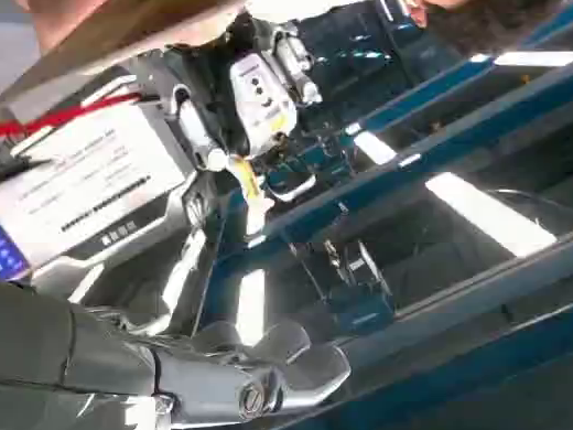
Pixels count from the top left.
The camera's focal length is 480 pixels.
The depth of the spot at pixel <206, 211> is 554 centimetres.
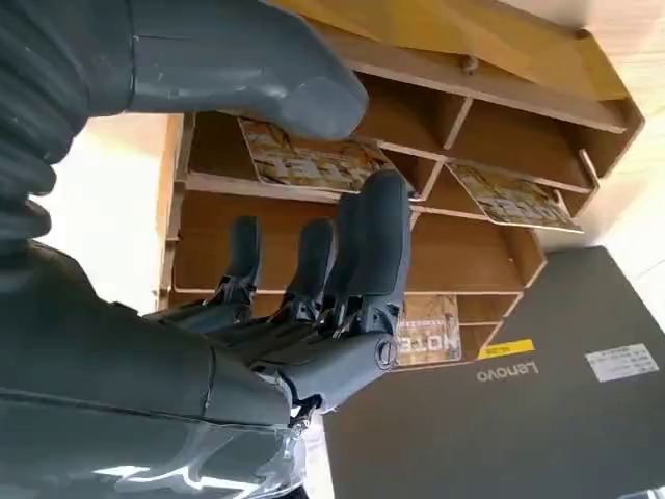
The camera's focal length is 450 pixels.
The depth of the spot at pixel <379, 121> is 18 centimetres.
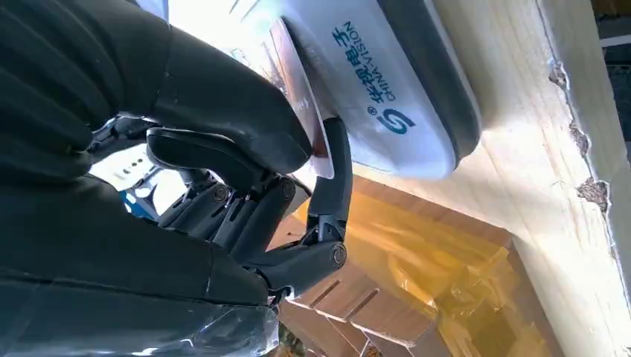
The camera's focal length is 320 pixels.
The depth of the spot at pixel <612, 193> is 8 centimetres.
